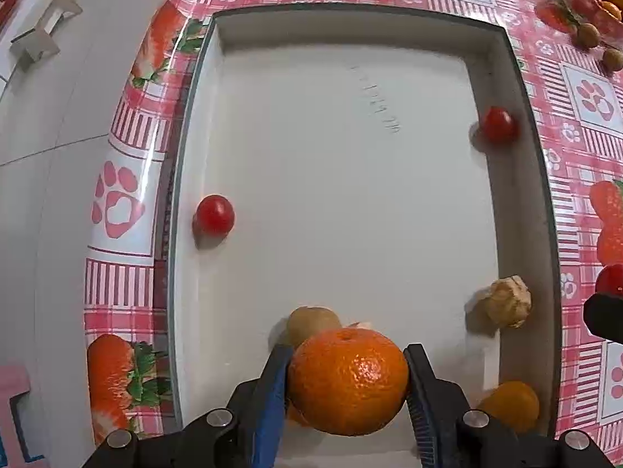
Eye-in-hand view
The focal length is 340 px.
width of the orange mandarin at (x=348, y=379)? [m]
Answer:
0.038 metres
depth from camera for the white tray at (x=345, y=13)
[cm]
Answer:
19.1 centimetres
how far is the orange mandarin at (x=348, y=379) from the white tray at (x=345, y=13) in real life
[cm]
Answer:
22.7 centimetres
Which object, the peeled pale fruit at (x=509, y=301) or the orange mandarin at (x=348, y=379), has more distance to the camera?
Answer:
the peeled pale fruit
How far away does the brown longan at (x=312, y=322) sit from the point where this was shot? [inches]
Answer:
6.7 inches
